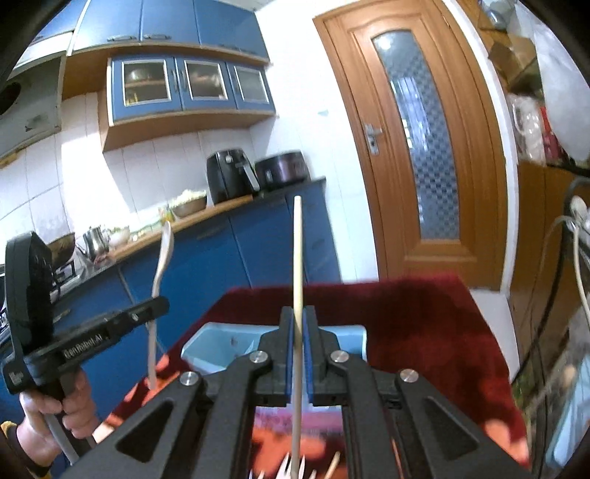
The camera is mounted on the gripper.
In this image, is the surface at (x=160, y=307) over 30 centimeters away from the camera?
No.
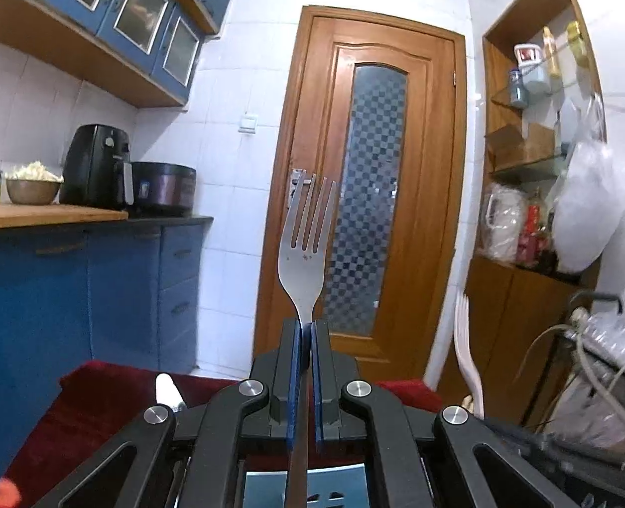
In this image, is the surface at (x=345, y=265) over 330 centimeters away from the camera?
No.
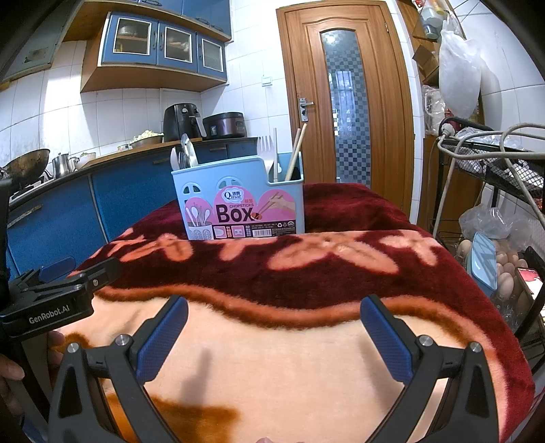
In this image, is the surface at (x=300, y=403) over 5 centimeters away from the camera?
Yes.
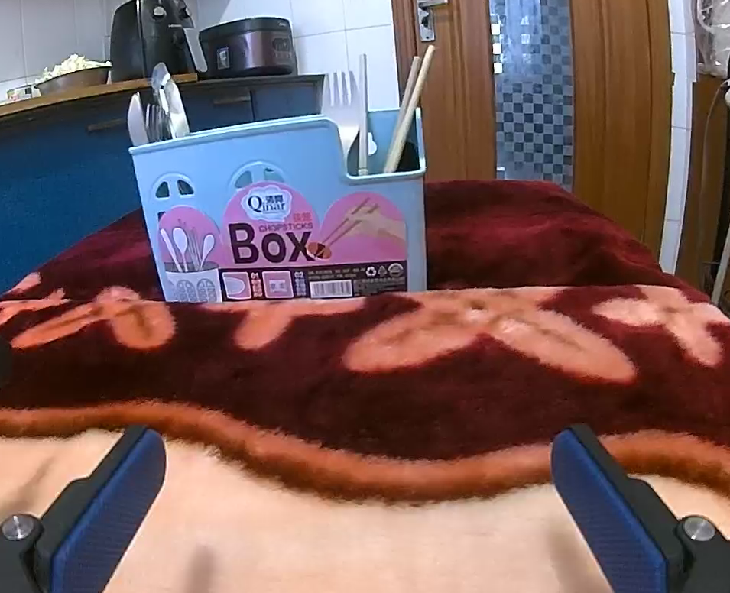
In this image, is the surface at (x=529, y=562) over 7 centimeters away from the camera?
Yes.
